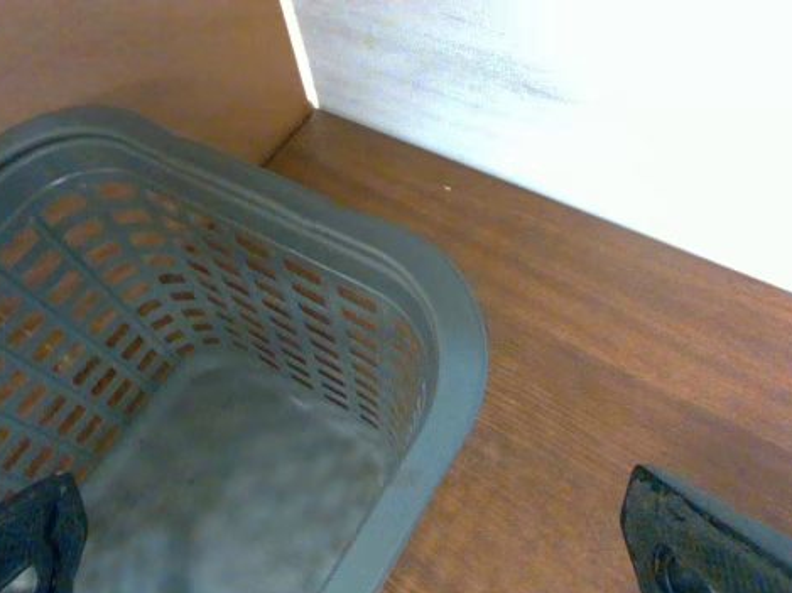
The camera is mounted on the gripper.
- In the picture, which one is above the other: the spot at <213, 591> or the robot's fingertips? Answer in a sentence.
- In the picture, the robot's fingertips are above the spot at <213, 591>.
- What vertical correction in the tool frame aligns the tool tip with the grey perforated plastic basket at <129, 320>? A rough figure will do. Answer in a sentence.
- In the gripper's frame, the vertical correction needed to align with the grey perforated plastic basket at <129, 320> is 13 cm down.
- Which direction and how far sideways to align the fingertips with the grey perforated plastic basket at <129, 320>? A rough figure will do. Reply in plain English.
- 19 cm left to line up with the grey perforated plastic basket at <129, 320>.
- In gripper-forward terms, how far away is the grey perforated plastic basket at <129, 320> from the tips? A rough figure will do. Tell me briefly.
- Still 32 cm.
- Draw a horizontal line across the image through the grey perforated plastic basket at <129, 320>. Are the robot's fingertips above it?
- No.
